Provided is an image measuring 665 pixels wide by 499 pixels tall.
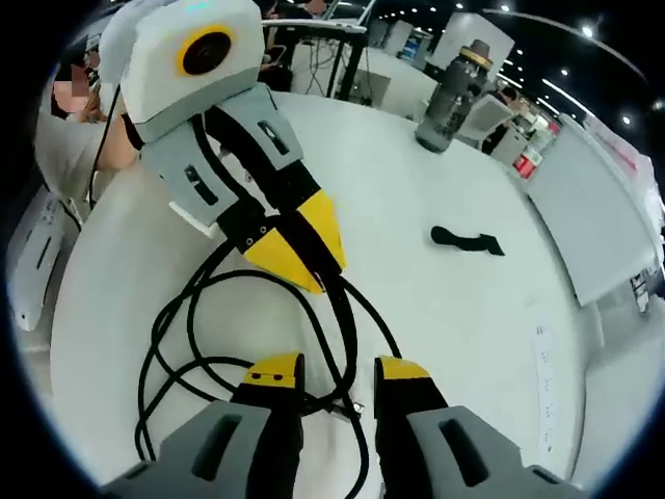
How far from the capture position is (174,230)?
0.504 feet

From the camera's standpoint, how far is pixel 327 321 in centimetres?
15.1

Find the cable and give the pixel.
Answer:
[350,327]

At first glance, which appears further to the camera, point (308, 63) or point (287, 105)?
point (308, 63)

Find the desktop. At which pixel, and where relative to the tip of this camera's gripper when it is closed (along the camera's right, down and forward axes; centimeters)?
(447, 312), offset (8.3, 0.2, 5.3)

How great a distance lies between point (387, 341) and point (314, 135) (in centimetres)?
27.7

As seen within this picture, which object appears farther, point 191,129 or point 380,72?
point 380,72

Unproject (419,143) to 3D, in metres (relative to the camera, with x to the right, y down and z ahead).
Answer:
(0.142, -0.200, 0.366)

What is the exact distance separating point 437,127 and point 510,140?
2.461 meters

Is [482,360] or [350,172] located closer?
[482,360]

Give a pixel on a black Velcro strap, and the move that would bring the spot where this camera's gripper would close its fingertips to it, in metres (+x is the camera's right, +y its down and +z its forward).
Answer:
(468,241), offset (0.141, -0.065, 0.112)

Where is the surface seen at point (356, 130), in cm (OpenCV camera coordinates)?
(2.1, -19.6, 32.5)

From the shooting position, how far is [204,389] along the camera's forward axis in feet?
0.329

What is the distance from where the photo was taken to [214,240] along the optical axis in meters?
0.160

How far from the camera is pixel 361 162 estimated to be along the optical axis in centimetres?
27.1

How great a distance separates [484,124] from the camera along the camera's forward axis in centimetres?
108.0

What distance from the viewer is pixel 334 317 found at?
15.4cm

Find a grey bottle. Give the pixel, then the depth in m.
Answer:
[450, 83], 0.260 m

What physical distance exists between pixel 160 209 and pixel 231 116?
0.138 m

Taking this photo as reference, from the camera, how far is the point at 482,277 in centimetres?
21.8

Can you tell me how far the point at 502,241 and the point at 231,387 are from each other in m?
0.367
